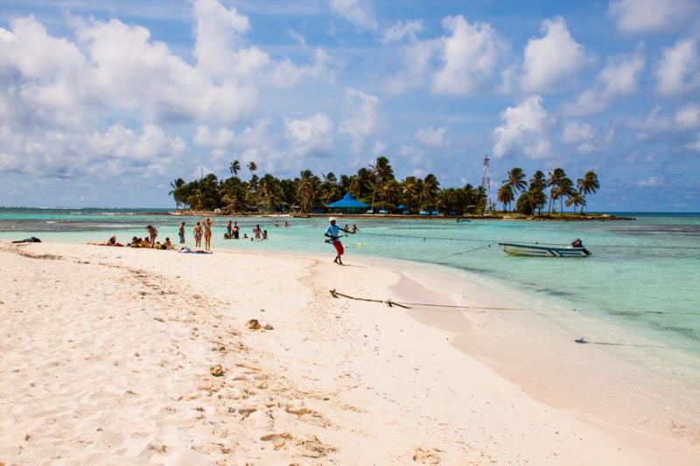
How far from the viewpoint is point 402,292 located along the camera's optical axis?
1415 centimetres

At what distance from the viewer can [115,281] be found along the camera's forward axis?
1074 cm

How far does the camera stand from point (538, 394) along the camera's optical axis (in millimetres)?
6238

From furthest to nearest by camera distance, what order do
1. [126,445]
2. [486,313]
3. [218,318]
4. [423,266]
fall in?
[423,266] > [486,313] > [218,318] > [126,445]

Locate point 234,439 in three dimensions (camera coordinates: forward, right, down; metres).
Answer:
(3.76, -0.97, 1.73)

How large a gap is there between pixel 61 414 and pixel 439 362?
5.18 m

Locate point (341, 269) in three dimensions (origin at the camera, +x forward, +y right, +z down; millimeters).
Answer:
(18797, -349, 1545)

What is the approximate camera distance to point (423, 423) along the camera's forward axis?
4.76 metres

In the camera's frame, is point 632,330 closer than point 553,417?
No

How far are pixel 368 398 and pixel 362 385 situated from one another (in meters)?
0.43

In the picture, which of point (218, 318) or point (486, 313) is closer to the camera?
point (218, 318)

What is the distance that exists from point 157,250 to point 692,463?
22.7 meters

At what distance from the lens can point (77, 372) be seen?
15.5 ft

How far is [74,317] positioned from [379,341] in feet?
16.3

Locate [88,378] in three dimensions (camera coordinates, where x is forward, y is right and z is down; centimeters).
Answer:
(462, -270, 150)

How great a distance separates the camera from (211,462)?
10.9 ft

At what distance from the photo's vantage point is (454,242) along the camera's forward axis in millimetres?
39688

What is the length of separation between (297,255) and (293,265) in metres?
6.54

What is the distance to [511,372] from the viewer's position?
7105mm

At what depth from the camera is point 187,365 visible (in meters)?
5.39

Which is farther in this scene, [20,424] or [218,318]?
[218,318]

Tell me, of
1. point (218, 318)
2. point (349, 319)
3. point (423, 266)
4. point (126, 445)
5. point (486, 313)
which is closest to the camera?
point (126, 445)

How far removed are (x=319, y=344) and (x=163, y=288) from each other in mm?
5184
